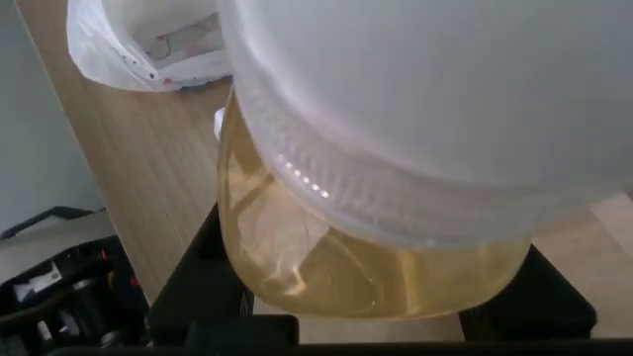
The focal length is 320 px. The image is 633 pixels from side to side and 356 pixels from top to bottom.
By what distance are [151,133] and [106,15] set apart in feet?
0.477

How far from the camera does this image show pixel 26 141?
107.6 centimetres

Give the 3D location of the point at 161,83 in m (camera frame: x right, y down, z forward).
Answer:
(-0.198, -0.121, 0.417)

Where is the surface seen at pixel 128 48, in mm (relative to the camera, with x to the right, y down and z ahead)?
(-222, -152, 381)

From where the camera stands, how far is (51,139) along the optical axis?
3.627 feet

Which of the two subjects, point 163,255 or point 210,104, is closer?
point 163,255

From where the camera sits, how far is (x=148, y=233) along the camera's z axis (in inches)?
14.79

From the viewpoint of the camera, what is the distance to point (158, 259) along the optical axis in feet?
1.203

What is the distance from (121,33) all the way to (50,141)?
99.5 cm

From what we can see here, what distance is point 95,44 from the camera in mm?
399

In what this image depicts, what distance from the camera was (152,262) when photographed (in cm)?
36.5

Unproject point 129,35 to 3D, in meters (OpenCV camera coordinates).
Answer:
(-0.224, -0.172, 0.386)

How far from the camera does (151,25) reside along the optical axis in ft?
1.281

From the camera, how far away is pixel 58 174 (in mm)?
1067

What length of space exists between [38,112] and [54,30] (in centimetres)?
88.5

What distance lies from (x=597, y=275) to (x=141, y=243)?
552 millimetres

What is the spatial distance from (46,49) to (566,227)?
2.419 feet

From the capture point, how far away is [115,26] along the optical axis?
0.377 metres

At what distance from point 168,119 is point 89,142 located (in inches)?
3.92
